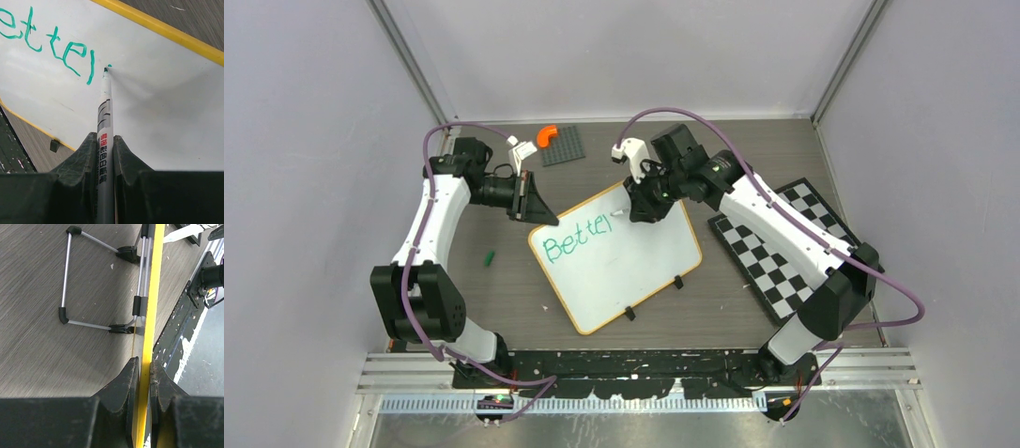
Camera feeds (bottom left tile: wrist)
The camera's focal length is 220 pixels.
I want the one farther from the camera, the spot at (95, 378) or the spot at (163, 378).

The spot at (95, 378).

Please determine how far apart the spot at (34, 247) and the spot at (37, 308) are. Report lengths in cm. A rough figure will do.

~8 cm.

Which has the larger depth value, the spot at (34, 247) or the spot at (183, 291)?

The spot at (183, 291).

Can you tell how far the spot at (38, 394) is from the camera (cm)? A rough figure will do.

~32 cm.

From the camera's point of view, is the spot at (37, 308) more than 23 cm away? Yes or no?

Yes.

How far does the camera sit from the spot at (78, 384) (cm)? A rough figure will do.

~36 cm.

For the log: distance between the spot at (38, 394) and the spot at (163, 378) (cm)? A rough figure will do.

~27 cm.

